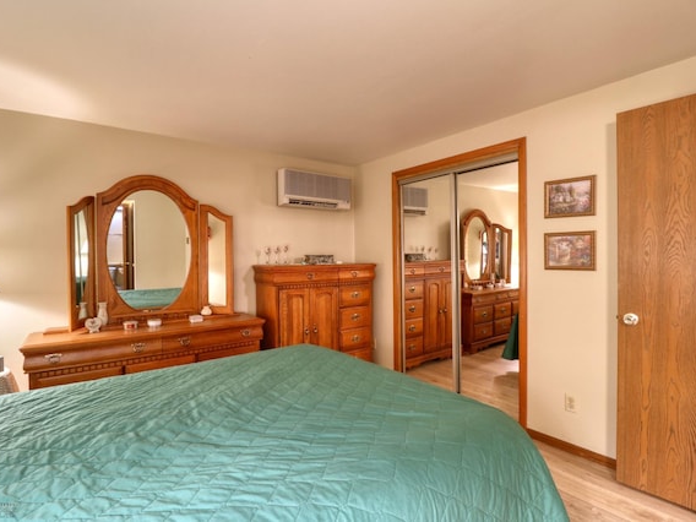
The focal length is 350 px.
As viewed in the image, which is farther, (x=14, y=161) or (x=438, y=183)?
(x=438, y=183)

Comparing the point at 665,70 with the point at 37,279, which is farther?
the point at 37,279

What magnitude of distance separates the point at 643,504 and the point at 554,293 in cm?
124

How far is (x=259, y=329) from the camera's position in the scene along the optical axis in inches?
120

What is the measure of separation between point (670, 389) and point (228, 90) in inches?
120

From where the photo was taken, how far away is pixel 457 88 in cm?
226

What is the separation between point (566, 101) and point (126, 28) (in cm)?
265

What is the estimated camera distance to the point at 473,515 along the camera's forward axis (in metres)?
0.95

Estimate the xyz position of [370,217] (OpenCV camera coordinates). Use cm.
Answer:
(26, -50, 408)

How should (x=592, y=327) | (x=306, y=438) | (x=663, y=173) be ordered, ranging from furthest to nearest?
(x=592, y=327)
(x=663, y=173)
(x=306, y=438)

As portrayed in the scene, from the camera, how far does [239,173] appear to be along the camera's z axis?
3.43m

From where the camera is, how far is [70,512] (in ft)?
2.61

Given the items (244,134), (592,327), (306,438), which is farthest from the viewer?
(244,134)

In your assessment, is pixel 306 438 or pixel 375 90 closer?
pixel 306 438

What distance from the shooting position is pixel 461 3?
1.48m

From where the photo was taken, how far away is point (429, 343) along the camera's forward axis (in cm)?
365

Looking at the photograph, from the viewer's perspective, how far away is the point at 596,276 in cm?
233

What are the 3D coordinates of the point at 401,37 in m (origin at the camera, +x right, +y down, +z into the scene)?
(0.25, -1.08, 1.70)

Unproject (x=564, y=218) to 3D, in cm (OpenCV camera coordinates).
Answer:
(148, -29, 246)

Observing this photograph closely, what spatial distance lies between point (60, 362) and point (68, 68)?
5.84 feet

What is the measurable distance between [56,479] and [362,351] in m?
3.04

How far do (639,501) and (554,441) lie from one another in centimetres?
57

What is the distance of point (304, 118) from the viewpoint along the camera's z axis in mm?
2680
